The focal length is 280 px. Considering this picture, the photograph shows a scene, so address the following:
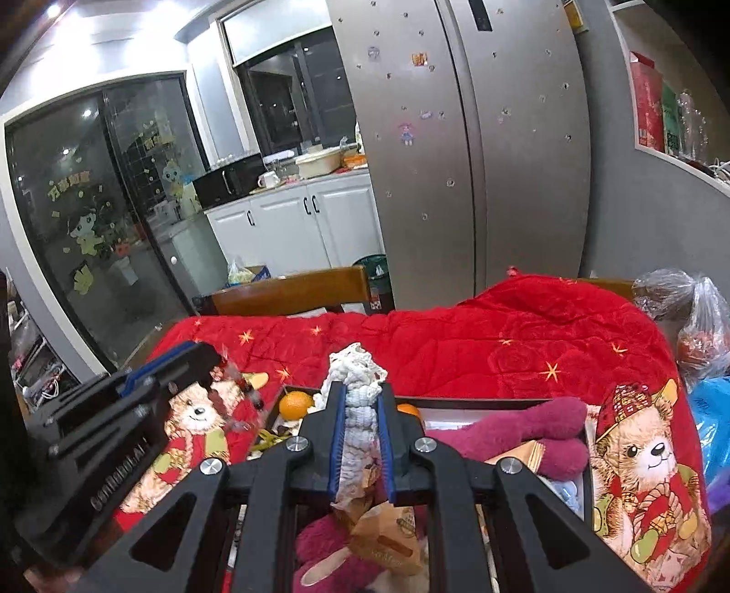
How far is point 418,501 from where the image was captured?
0.220 feet

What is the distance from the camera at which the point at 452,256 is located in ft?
3.654

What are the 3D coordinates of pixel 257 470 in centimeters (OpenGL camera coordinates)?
(-2.8, -4.3, -6.5)

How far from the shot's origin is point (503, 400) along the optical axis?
225 millimetres

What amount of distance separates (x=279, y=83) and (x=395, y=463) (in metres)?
2.278

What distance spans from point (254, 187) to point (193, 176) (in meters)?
0.646

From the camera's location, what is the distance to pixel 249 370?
0.385 m

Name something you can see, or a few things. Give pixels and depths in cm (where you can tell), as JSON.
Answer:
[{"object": "magenta plush toy", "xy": [525, 434]}, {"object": "dark box", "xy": [479, 403], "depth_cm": 23.4}, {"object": "white knitted cord", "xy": [358, 411]}, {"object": "beads", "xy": [237, 397]}]

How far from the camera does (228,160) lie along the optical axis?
1.610 meters

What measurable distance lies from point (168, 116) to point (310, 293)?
7.000 feet

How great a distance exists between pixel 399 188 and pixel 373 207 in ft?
1.653

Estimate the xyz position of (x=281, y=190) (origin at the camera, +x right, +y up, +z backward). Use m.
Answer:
(-0.471, 0.751, -1.534)

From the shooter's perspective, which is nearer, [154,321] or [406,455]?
[406,455]

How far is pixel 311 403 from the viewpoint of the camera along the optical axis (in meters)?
0.276

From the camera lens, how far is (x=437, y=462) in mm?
70

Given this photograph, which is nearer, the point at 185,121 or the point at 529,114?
the point at 529,114

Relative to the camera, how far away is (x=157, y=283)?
157.2 cm

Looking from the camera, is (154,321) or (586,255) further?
(154,321)
